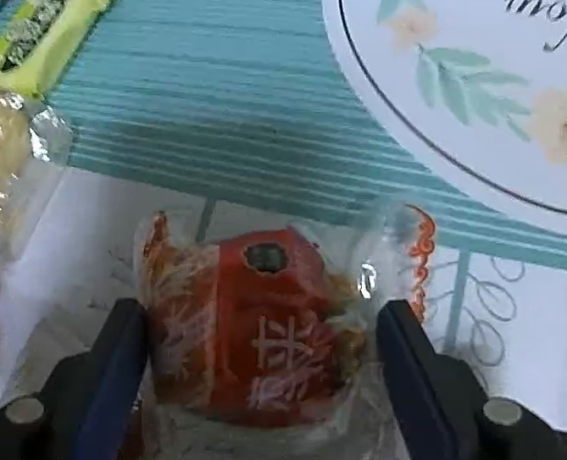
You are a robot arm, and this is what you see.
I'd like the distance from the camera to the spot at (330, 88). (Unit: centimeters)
around 17.2 cm

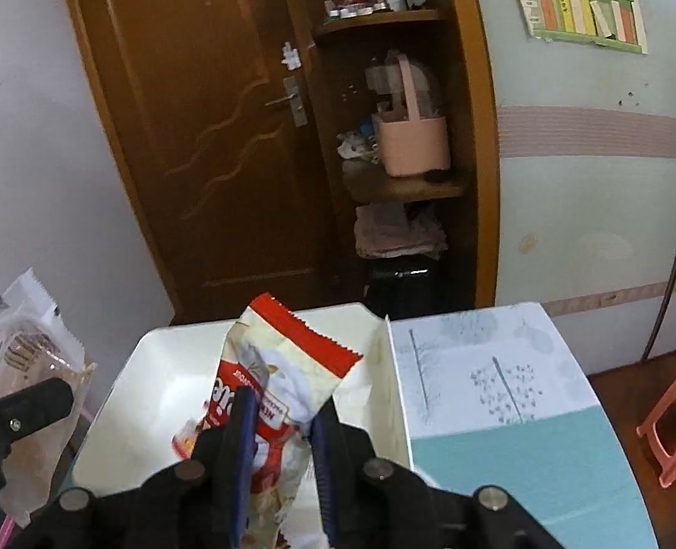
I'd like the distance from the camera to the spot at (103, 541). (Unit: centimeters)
around 5.0 cm

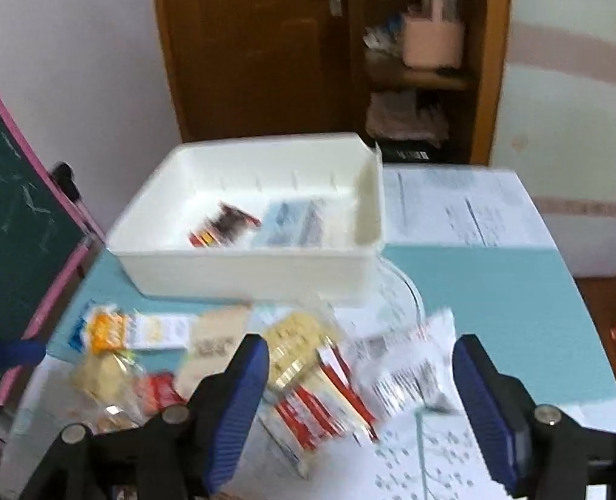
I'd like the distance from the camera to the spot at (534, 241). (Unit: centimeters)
around 43.7 cm

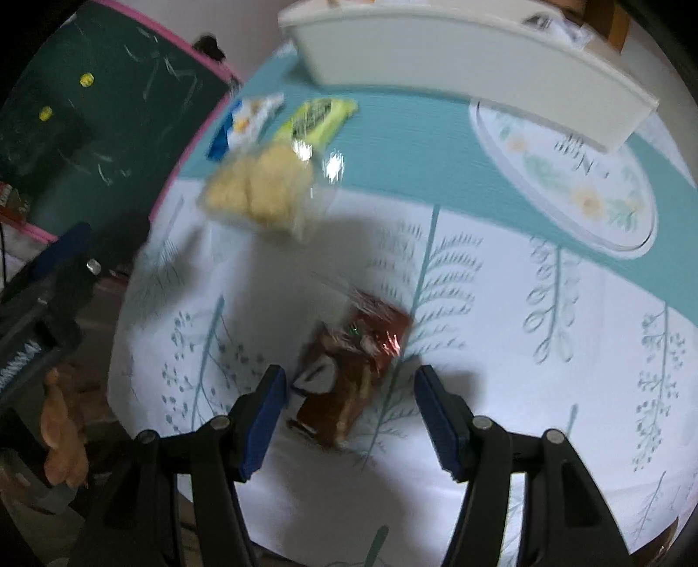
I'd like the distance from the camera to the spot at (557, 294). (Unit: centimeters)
around 11.7 cm

